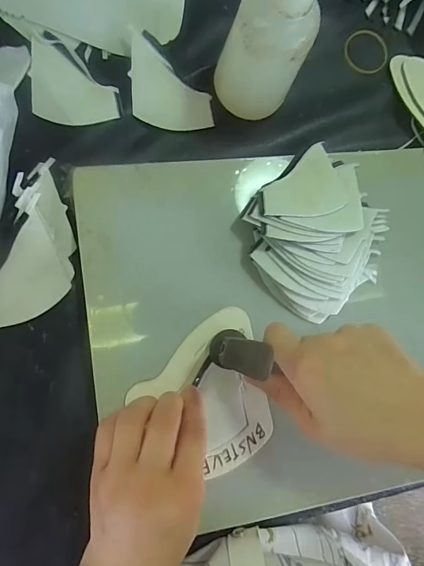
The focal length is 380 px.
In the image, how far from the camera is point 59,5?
1.029 feet

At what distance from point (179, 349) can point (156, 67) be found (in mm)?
236

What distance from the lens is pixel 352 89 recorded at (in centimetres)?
36.8

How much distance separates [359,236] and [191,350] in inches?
6.45

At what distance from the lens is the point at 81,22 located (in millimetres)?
319

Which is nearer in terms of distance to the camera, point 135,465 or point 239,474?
point 135,465

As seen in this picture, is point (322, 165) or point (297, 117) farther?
point (297, 117)

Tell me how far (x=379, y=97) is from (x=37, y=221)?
0.335 m

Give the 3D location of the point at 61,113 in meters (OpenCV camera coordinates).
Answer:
(-0.123, -0.138, 0.310)

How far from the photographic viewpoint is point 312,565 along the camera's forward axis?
27.0cm

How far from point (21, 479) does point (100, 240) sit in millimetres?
188

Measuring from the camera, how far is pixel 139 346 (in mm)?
287

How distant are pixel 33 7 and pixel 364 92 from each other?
304 millimetres

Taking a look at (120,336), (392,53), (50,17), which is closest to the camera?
(120,336)

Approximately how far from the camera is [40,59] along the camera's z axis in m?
0.313

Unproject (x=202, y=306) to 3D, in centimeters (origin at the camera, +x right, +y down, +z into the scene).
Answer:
(-0.8, 1.8, 29.8)

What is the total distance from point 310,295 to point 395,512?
113.4 cm

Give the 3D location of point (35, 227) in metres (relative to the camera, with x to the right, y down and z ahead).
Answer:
(-0.133, -0.042, 0.286)

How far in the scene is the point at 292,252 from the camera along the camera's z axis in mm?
292

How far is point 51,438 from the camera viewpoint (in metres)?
0.290

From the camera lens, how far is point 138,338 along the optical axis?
288 mm

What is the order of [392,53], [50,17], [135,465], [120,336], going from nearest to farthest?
[135,465], [120,336], [50,17], [392,53]

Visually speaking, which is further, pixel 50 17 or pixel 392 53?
pixel 392 53
